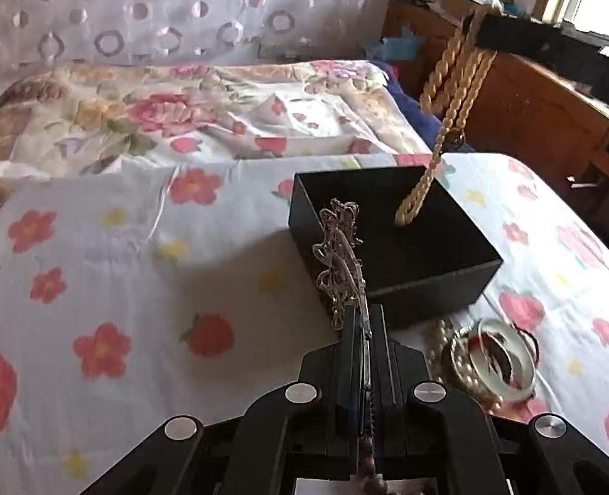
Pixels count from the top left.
Of the two, the spot at (535, 247) and the spot at (598, 52), the one nearest the camera is the spot at (598, 52).
When the spot at (420, 252) and the spot at (329, 141) are compared by camera distance, the farther is the spot at (329, 141).
The range from the camera to the spot at (181, 171) is 0.377m.
